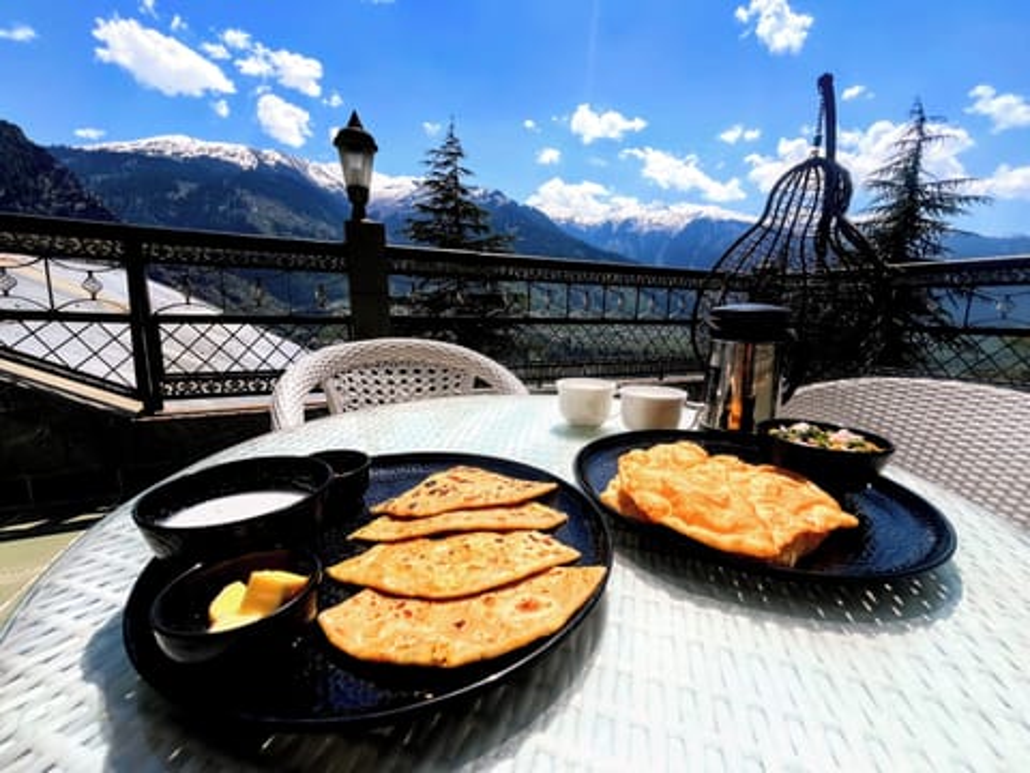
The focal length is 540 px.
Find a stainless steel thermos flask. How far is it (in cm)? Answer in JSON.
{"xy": [745, 366], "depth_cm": 72.6}
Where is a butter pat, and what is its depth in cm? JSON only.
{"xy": [254, 598], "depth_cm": 29.3}
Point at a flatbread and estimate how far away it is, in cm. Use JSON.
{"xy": [458, 621], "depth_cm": 32.3}
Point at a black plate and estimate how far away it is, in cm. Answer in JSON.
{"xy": [333, 673], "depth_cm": 28.9}
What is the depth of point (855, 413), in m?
0.912
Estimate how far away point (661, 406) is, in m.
0.729
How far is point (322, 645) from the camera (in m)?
0.308
